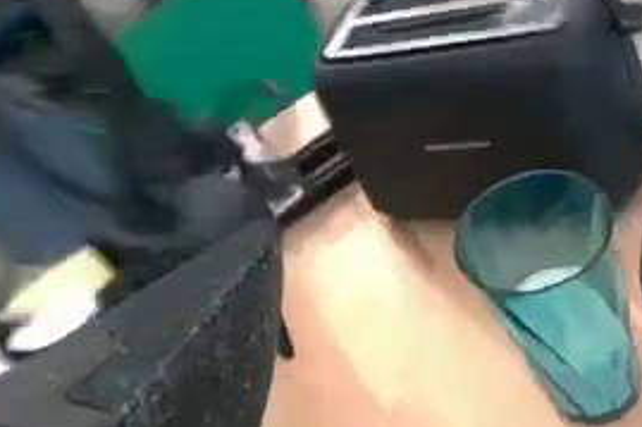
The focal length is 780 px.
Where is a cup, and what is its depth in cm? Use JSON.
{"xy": [538, 223], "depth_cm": 46.2}
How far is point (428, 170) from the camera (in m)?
0.634
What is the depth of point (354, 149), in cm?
64.8
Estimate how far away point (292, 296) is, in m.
0.690
